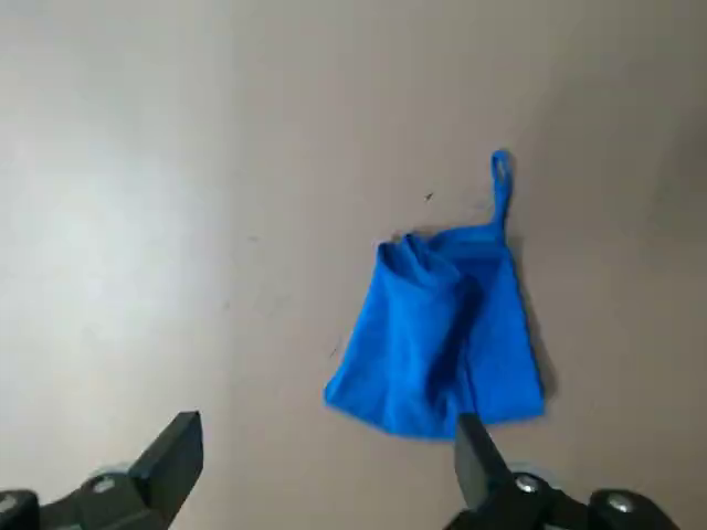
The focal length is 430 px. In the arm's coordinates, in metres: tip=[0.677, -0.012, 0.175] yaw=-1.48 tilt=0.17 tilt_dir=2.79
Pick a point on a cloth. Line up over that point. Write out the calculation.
Cloth: pixel (438, 350)
Where the gripper would land: (360, 281)
Gap right in the picture ≈ 0.057 m
Gap up in the picture ≈ -0.048 m
Picture right, in the arm's axes = (cos(yaw), sin(yaw)) = (cos(-1.48), sin(-1.48)) = (0.091, -0.996)
Picture up, in the arm's axes = (-sin(yaw), cos(yaw)) = (0.996, 0.091)
Move = gap right · picture right + gap up · picture up = 0.057 · (0.091, -0.996) + (-0.048) · (0.996, 0.091) = (-0.043, -0.061) m
Target = tip + move = (0.677, -0.012) + (-0.043, -0.061) = (0.634, -0.073) m
Distance to move = √((-0.043)² + (-0.061)²) = 0.075 m
Lined up before the move (within 0.02 m)? 0.075 ≥ 0.02, so no
